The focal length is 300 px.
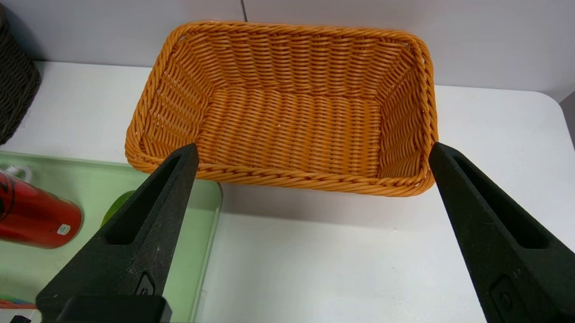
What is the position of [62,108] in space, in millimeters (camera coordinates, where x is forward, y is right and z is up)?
(430, -322, 76)

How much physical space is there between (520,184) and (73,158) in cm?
53.8

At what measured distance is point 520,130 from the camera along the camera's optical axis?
37.6 centimetres

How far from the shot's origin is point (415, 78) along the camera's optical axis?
32.0 centimetres

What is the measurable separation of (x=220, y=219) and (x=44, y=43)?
377 millimetres

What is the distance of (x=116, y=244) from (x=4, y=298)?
13.74 inches

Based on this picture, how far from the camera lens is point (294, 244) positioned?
12.88 inches

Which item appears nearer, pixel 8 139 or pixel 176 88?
pixel 176 88

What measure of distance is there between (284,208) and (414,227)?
0.470ft

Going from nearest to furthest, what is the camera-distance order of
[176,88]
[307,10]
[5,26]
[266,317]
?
[266,317]
[307,10]
[176,88]
[5,26]

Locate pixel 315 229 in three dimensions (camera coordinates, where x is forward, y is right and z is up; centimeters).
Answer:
(33.3, 3.1, -7.5)

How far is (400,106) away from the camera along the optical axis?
0.34 m

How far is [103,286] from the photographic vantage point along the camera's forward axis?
0.199ft

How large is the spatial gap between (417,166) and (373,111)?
0.13 m

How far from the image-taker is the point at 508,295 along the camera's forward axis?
0.07 meters

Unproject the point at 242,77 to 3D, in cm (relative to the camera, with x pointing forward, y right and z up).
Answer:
(40.3, -5.9, 11.1)

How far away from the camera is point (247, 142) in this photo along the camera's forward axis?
37.2 cm

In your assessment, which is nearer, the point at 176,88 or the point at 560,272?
the point at 560,272

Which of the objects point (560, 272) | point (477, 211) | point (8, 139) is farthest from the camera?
point (8, 139)

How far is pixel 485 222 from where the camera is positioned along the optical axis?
8.1 cm

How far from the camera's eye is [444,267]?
307 millimetres

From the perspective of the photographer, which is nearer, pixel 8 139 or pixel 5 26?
pixel 5 26

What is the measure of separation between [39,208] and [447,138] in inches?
17.93
